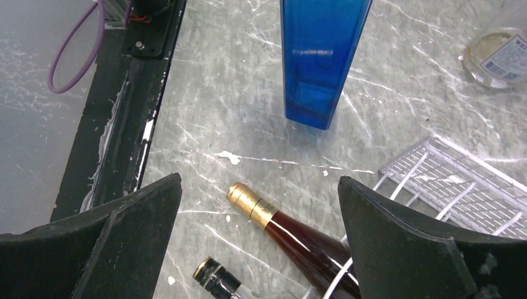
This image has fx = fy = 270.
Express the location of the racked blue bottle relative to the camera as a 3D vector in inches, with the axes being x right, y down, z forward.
[1.5, -3.4, 7.3]
